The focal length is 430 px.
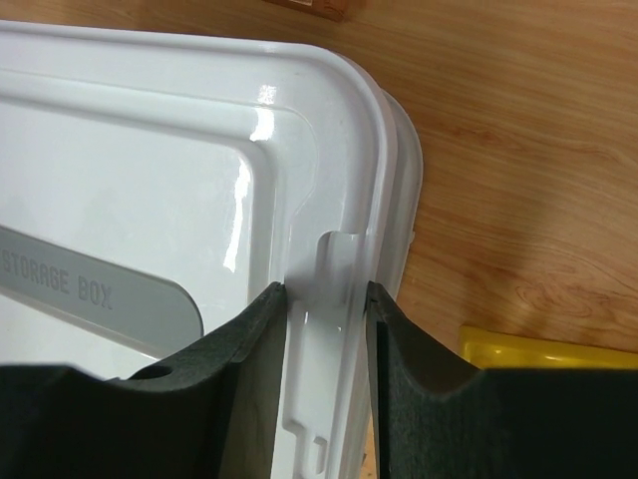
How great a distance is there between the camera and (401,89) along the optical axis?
27.0cm

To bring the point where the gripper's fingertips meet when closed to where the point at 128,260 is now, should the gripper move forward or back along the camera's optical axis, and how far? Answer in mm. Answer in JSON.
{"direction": "forward", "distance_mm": 34}

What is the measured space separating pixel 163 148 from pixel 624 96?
23.6 centimetres

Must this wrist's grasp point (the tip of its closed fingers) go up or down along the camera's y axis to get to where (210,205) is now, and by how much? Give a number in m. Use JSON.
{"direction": "up", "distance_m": 0.031}

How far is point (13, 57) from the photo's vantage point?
0.596ft

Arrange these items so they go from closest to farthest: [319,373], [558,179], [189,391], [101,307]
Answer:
[189,391], [319,373], [101,307], [558,179]

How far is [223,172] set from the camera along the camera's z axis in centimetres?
15.2

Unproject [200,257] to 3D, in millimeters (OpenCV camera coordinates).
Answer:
(-45, 7, 166)

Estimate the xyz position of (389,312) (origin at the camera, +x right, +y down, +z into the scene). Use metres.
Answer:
(0.018, 0.019, 0.109)

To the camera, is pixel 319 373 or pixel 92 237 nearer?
pixel 319 373

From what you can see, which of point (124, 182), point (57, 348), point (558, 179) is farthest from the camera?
point (558, 179)

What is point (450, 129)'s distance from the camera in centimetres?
26.4

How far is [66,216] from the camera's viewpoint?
19.3 centimetres

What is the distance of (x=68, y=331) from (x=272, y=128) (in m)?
0.15

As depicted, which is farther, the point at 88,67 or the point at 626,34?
the point at 626,34

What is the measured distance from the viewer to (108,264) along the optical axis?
0.622ft

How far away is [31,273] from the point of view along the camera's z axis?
214 millimetres

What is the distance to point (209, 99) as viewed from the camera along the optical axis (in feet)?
0.48

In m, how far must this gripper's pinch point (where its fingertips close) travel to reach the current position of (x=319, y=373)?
0.03

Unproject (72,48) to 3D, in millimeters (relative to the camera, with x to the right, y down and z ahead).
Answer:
(-93, -73, 167)

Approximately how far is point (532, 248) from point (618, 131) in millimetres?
81

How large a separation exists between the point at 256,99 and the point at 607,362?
0.837 ft

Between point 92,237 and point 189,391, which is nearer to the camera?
point 189,391

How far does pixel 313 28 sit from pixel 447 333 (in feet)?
0.75

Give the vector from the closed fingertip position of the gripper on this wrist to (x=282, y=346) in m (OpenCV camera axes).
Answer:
(-0.014, 0.013, -0.023)

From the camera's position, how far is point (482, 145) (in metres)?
0.26

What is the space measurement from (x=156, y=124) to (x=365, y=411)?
5.39 inches
